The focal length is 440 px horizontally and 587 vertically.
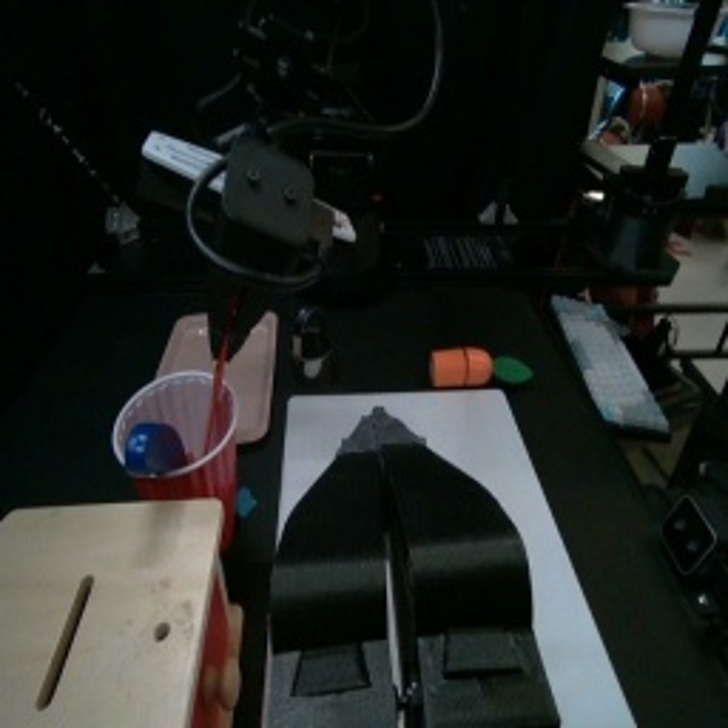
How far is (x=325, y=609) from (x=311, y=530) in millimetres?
15

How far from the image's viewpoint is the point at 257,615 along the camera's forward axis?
6.9cm

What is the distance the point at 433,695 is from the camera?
0.07 meters

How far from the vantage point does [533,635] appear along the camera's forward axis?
0.232 ft

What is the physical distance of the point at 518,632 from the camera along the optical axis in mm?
71

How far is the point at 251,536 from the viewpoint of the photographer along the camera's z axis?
0.36 meters

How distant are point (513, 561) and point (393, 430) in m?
0.07

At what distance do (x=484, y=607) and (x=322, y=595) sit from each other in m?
0.03

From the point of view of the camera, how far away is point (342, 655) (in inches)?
2.73

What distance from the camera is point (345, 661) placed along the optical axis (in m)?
0.07

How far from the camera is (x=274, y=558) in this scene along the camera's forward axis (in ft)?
0.24

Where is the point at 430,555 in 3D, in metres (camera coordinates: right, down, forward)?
(0.011, 0.023, 0.074)

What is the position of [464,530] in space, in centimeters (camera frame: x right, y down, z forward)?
(1.8, 2.1, 7.9)

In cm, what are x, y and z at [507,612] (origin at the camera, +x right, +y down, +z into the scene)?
(2.3, 2.9, 7.1)

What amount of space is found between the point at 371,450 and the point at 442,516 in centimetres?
4.0

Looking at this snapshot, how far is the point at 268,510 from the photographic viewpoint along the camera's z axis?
381 millimetres
